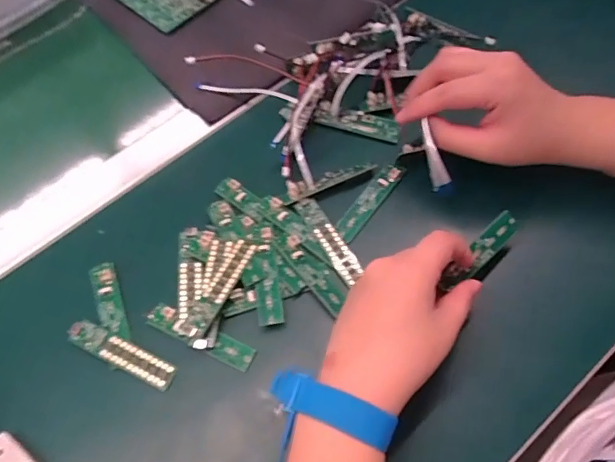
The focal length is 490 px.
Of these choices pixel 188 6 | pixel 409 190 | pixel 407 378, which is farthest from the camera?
pixel 188 6

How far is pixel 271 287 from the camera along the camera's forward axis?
0.362m

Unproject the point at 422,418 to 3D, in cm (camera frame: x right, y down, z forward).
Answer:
(7.6, 12.3, 32.1)

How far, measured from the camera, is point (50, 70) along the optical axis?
0.566m

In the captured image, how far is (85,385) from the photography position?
0.351m

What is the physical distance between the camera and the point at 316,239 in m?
0.382

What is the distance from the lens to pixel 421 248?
301mm

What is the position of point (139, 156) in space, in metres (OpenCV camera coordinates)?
(-0.156, -0.069, 0.453)

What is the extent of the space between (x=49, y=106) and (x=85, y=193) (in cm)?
22.1

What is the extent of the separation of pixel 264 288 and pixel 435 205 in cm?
15.9

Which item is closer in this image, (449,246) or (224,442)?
(449,246)

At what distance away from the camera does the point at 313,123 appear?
43.6cm

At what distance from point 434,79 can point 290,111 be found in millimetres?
142

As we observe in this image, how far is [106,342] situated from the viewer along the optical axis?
0.355m

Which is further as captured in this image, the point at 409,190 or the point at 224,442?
the point at 409,190

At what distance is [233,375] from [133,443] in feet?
0.257

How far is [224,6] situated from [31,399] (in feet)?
1.312

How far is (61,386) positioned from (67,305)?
0.220ft

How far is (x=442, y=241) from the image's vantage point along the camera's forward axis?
0.302 meters

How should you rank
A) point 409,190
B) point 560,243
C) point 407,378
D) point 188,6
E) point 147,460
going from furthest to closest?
point 188,6 > point 409,190 > point 560,243 > point 147,460 > point 407,378

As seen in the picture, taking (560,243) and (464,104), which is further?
(560,243)

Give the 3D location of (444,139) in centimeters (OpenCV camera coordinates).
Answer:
(9.9, -6.6, 35.4)

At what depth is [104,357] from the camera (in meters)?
0.350
